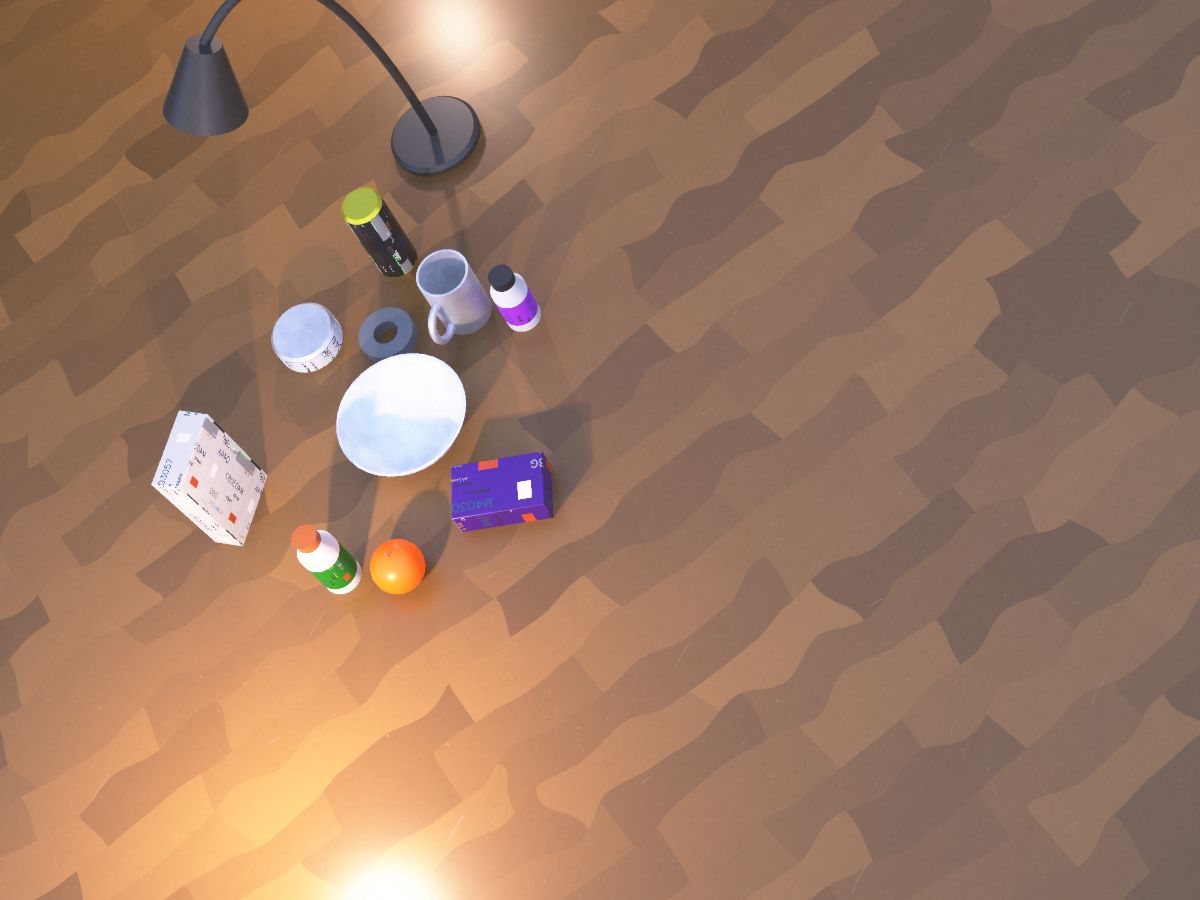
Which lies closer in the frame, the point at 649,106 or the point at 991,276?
the point at 991,276

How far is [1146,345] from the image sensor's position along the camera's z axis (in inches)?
80.95

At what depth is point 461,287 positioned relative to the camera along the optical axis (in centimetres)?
221.4

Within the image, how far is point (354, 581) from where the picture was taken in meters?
2.171

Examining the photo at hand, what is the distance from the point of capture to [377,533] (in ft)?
7.226

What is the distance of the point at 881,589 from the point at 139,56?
134.3cm

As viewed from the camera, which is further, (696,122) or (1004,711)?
(696,122)

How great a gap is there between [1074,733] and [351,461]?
875 mm

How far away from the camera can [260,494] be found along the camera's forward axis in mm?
2266

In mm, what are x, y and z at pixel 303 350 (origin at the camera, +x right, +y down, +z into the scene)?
(-365, -123, 2302)

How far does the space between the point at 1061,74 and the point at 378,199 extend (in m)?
0.832

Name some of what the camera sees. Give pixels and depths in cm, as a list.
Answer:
- mug (452, 295): 221.5 cm

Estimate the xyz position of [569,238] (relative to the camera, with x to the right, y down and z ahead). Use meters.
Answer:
(-0.038, -0.262, 2.316)

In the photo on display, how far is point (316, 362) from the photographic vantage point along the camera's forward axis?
7.570 feet

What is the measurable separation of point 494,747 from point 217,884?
0.343m

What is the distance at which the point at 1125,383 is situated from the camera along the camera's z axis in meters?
2.043

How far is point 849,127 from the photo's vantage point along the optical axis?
2281 millimetres

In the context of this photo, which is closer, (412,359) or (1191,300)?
(1191,300)
